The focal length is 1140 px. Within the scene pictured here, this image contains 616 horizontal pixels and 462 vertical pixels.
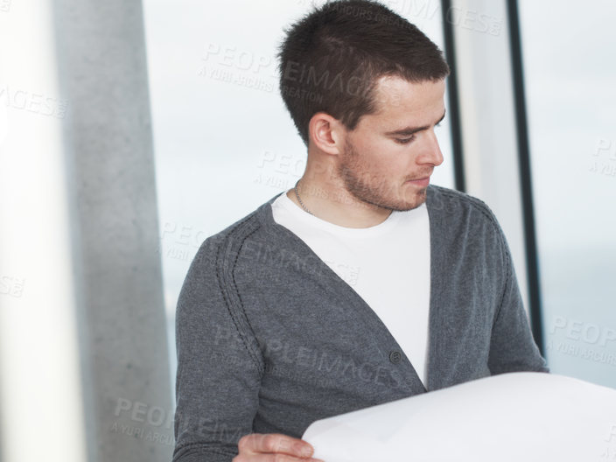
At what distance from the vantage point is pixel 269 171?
8.81 ft

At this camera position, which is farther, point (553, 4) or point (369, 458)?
point (553, 4)

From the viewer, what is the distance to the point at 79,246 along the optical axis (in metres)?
2.45

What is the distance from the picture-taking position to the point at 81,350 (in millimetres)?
2445

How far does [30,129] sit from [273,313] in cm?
114

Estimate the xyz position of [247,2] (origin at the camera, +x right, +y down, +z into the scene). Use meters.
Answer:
(-0.14, -0.53, 2.67)

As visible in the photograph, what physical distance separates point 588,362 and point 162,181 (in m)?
1.09

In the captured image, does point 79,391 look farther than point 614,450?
Yes

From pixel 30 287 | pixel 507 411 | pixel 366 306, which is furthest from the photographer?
pixel 30 287

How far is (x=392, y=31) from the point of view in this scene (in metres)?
1.55

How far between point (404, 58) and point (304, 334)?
1.28 feet

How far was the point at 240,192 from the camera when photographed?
266 centimetres

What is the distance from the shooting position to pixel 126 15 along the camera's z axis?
8.18 feet

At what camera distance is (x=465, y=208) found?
5.46ft

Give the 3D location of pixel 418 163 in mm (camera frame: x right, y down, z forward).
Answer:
(144, -88, 1511)

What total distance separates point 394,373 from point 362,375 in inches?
1.6

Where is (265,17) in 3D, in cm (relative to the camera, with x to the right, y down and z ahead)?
(-10, -50, 268)

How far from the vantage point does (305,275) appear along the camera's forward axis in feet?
4.91

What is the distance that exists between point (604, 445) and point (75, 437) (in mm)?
1467

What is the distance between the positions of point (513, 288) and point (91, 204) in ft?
3.61

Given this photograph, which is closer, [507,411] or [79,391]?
[507,411]

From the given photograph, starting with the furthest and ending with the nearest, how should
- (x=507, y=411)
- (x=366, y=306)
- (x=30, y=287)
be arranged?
(x=30, y=287) > (x=366, y=306) > (x=507, y=411)

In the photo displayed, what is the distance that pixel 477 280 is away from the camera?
1.58m
